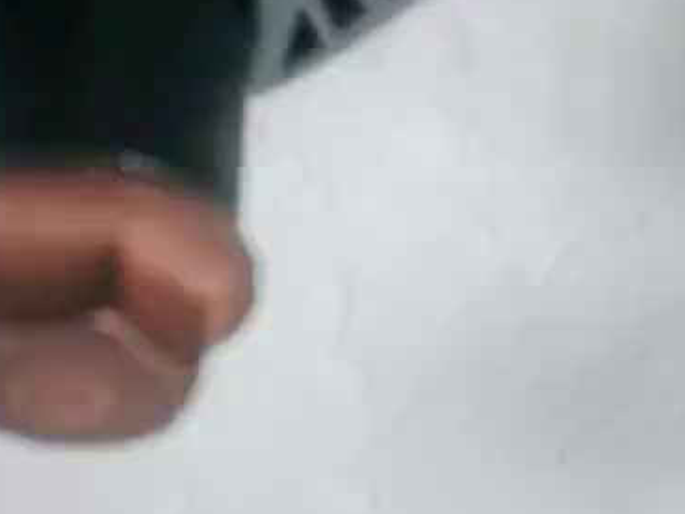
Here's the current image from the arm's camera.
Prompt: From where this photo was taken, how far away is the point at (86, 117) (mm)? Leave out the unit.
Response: 94

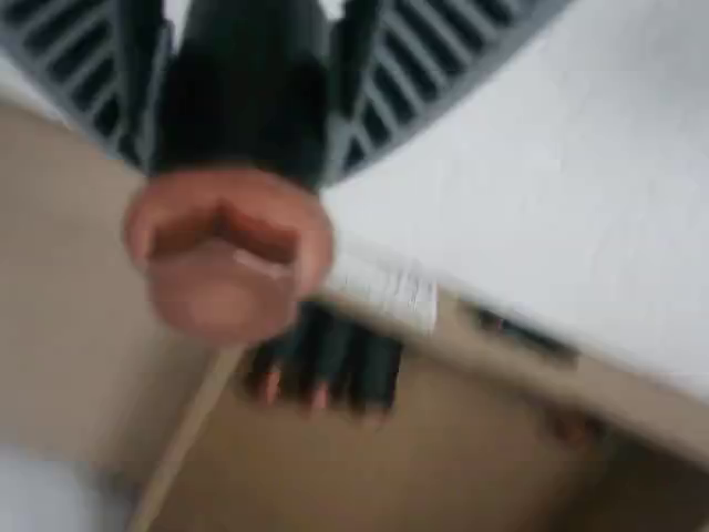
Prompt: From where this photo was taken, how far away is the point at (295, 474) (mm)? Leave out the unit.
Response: 294

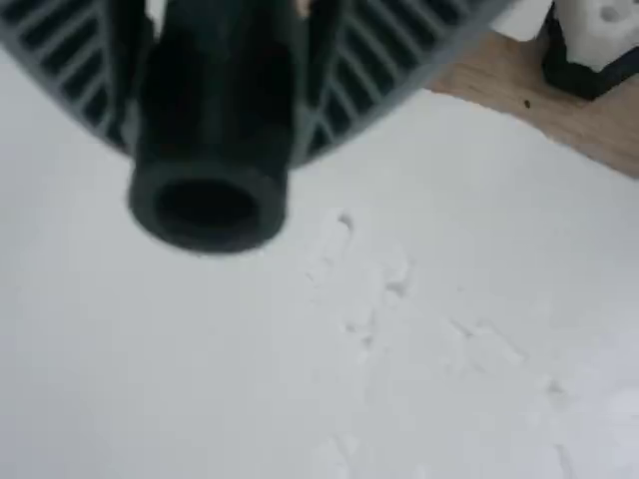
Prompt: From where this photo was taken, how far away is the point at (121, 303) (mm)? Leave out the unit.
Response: 222

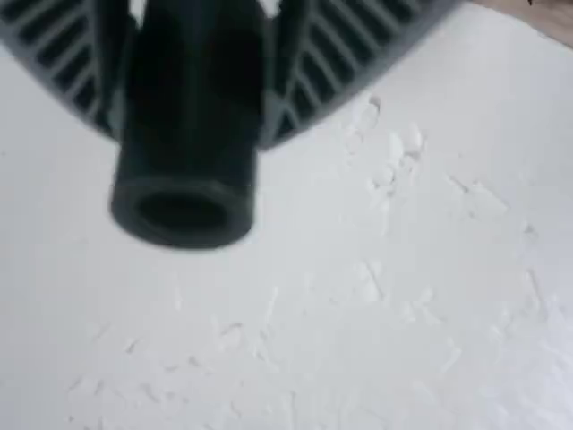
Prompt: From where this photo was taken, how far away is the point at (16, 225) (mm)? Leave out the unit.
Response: 232

